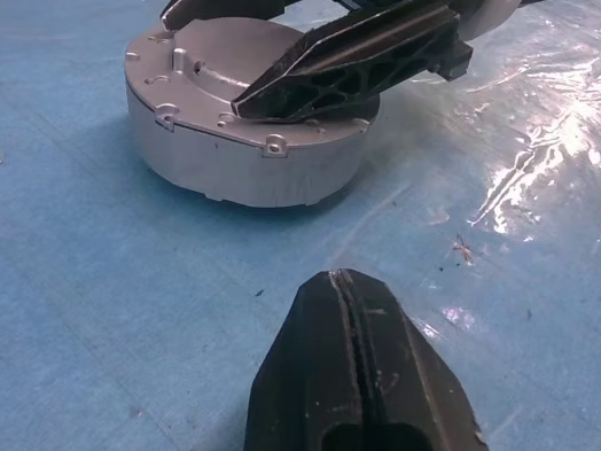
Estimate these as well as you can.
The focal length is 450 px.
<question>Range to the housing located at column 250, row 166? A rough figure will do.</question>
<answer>About 14 centimetres.</answer>
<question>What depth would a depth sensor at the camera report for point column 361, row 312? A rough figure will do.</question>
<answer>I'd say 8 centimetres.</answer>
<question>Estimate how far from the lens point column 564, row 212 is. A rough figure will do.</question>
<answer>Its depth is about 22 centimetres.</answer>
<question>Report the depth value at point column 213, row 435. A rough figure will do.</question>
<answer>Its depth is about 11 centimetres.</answer>
